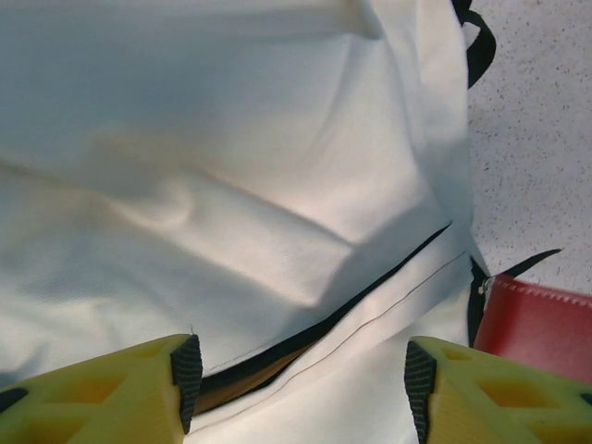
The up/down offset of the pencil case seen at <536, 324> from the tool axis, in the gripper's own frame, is 3.8 cm down.
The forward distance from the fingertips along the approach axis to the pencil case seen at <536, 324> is 5.3 cm.
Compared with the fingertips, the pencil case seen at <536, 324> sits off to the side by 10.3 cm to the right.
